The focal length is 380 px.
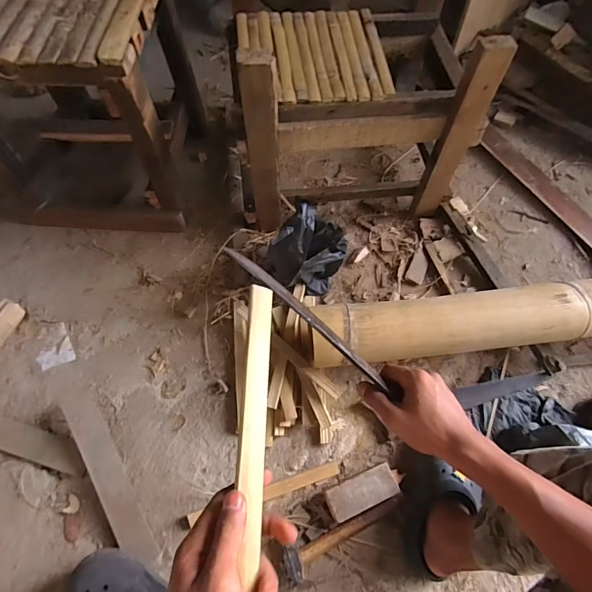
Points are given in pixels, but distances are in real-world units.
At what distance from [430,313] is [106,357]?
66.2cm

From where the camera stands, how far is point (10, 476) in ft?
2.314

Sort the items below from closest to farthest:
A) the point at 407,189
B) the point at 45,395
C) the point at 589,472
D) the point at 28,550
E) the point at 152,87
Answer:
the point at 589,472
the point at 28,550
the point at 45,395
the point at 407,189
the point at 152,87

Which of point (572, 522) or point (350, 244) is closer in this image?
point (572, 522)

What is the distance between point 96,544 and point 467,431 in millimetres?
641

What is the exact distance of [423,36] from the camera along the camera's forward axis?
2.865ft

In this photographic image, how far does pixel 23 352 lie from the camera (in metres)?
0.820

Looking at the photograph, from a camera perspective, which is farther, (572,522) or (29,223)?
(29,223)

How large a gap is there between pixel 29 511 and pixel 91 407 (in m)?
0.189

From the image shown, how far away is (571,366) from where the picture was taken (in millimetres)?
824

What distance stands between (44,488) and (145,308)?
0.379 meters

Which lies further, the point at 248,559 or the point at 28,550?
the point at 28,550

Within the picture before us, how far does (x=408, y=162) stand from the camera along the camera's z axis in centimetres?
106.9

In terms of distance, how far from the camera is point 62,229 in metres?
0.975

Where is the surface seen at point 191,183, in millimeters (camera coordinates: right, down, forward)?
(-268, -289, 1022)

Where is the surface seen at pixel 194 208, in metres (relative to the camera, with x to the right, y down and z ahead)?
(-0.253, -0.220, 0.996)

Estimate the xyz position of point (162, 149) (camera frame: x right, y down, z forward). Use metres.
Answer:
(-0.270, -0.298, 0.814)

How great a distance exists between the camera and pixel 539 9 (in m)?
1.291

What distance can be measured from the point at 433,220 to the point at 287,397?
56.7cm

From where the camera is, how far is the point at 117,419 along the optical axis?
75.3 cm

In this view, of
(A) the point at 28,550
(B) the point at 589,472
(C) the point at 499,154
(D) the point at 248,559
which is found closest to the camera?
(D) the point at 248,559

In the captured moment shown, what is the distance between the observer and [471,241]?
89.7 centimetres

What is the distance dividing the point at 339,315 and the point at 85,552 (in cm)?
58.3
